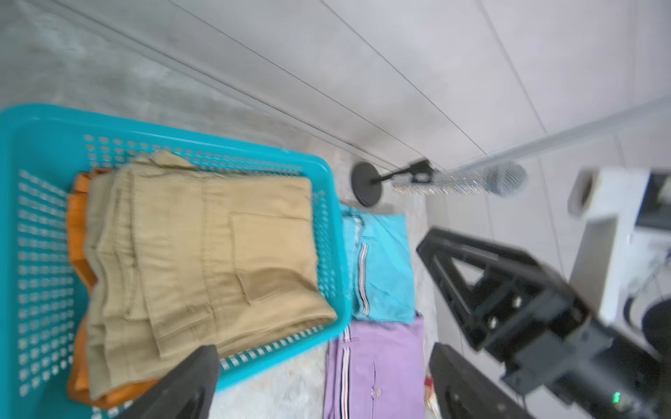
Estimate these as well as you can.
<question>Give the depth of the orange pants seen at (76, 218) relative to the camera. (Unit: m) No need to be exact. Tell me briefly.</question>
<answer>About 0.24 meters from the camera.</answer>
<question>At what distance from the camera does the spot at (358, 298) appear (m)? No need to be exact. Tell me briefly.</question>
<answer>Close to 0.47 meters.</answer>
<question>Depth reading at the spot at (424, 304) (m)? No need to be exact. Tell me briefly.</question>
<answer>0.68 meters from the camera.</answer>
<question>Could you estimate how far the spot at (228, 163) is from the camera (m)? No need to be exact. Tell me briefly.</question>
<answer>Maybe 0.30 meters.</answer>
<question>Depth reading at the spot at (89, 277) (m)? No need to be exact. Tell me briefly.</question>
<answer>0.24 meters or so.</answer>
